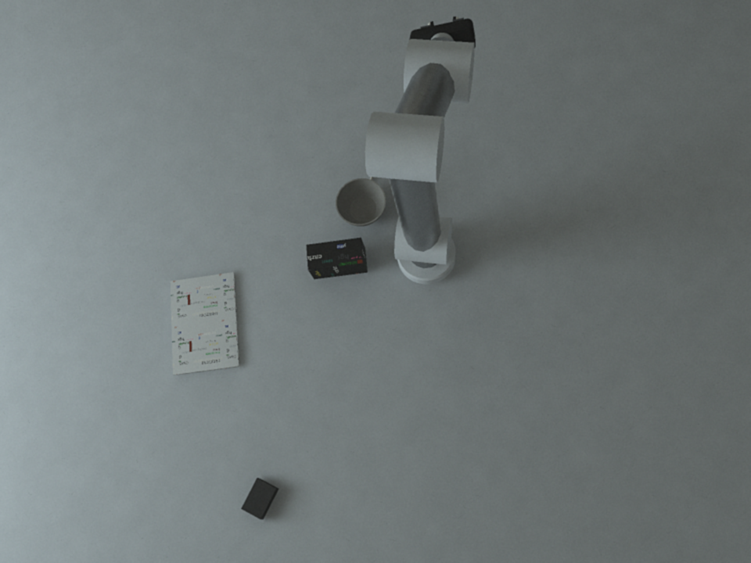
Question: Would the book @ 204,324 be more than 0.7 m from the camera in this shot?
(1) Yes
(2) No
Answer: (1) Yes

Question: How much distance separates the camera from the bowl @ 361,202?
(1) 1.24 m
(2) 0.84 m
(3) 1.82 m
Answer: (3) 1.82 m

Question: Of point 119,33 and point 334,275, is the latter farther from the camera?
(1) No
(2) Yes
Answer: (1) No

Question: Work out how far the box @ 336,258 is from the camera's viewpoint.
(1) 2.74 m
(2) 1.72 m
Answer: (2) 1.72 m

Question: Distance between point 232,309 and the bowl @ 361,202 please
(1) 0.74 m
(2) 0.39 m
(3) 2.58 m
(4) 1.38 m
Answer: (2) 0.39 m

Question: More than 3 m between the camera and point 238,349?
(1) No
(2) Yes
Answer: (1) No

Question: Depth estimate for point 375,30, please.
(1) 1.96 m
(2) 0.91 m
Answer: (1) 1.96 m

